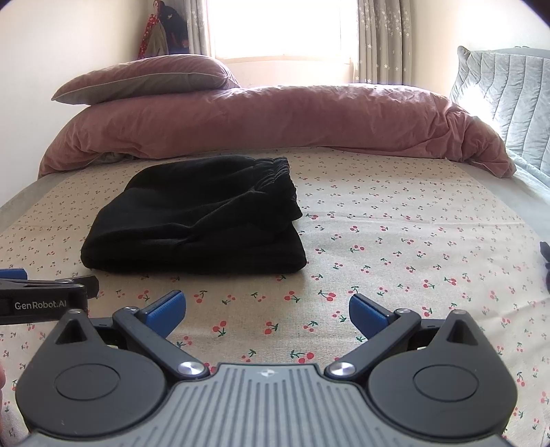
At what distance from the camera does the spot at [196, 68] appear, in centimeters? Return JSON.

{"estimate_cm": 60.0}

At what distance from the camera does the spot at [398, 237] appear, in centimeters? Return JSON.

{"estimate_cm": 32.1}

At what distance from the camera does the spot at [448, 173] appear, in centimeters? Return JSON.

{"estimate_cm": 55.6}

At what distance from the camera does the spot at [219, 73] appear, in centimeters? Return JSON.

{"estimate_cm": 61.5}

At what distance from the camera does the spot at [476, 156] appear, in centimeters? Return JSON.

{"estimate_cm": 63.0}

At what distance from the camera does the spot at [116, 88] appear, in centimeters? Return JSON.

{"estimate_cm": 63.5}

